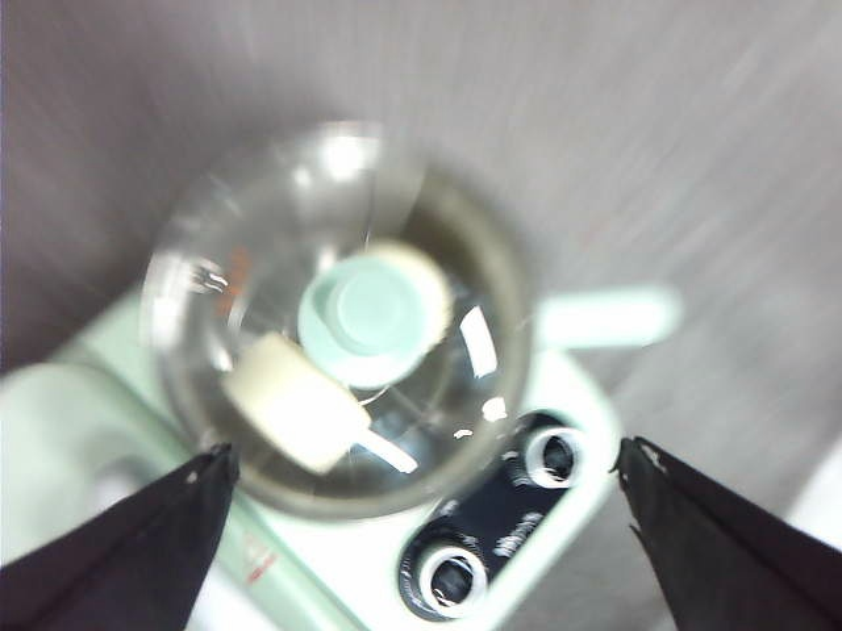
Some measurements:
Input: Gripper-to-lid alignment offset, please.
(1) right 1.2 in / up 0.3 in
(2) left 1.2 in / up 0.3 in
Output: (2)
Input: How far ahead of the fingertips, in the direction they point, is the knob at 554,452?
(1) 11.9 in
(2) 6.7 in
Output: (2)
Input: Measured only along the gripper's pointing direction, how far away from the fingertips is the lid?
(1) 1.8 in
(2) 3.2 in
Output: (2)
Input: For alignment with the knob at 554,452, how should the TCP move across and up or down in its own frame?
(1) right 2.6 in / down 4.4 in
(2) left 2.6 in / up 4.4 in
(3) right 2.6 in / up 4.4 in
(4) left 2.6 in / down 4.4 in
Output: (1)
